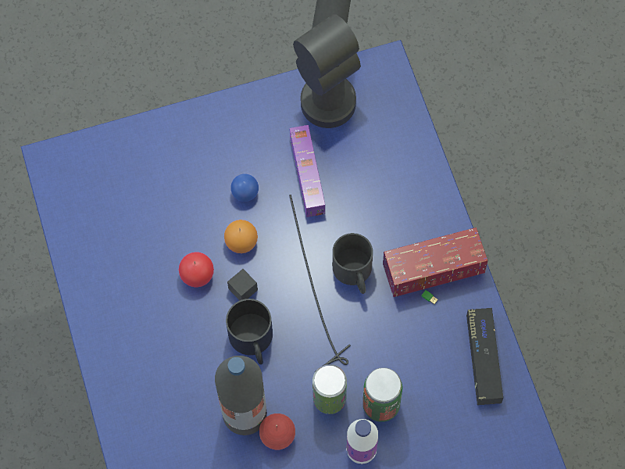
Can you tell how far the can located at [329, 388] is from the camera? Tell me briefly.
2.96 meters from the camera.
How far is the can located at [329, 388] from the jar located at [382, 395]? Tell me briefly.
Just about 0.10 meters.
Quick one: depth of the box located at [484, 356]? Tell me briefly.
The camera is 3.07 meters from the box located at [484, 356].
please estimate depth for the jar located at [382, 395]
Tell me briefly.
2.94 meters from the camera.
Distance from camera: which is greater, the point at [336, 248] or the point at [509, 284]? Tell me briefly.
Probably the point at [509, 284].
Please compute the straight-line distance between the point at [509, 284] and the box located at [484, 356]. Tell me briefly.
0.96 meters or so.
